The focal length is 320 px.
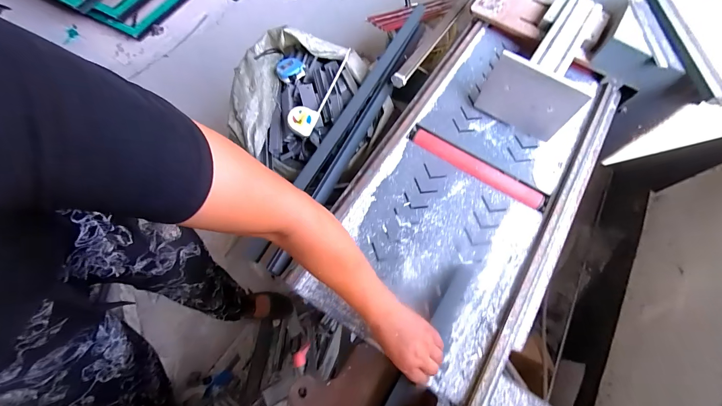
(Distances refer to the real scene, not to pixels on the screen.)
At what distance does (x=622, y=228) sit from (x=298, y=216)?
4.413 ft

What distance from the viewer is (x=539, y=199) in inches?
26.65

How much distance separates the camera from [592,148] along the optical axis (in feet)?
2.41

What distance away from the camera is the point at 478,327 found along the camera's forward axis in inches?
22.36

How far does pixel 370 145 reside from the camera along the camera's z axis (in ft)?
2.60

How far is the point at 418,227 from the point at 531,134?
0.35 metres

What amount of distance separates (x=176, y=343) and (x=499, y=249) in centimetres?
114.6

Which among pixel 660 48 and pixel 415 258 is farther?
pixel 660 48

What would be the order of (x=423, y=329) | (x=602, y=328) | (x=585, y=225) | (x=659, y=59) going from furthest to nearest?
(x=585, y=225) > (x=602, y=328) > (x=659, y=59) > (x=423, y=329)

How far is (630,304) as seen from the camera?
100.8 centimetres

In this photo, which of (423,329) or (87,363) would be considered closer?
(423,329)

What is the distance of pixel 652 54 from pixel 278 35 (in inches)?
34.77

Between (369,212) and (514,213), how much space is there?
30.2cm

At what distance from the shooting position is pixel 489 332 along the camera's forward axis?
56.3 cm

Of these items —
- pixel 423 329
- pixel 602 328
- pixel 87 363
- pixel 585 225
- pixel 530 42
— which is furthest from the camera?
pixel 585 225

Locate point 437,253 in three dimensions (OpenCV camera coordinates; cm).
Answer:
(14.9, 9.9, 62.5)

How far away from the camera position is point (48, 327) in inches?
18.10

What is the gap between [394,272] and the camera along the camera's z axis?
1.990 feet

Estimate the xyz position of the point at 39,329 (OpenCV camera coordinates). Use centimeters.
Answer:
(-45.0, 17.7, 44.8)

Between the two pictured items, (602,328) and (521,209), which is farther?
(602,328)

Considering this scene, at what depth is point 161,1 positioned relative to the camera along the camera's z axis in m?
1.89

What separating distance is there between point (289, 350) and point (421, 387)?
0.74 metres

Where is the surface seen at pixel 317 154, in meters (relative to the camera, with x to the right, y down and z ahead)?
(-0.103, -0.117, 0.762)
